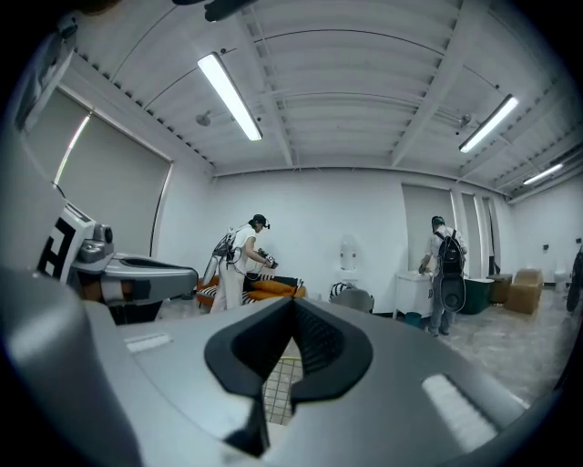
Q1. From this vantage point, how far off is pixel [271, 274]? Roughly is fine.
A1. 227 centimeters.

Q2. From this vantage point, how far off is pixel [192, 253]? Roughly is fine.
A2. 237 centimeters.

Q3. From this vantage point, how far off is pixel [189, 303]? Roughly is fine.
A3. 188 centimeters.

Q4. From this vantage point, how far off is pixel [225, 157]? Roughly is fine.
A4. 240 centimeters.

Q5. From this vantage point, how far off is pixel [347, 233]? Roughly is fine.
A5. 215 centimeters.

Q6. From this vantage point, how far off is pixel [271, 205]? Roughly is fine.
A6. 246 centimeters.

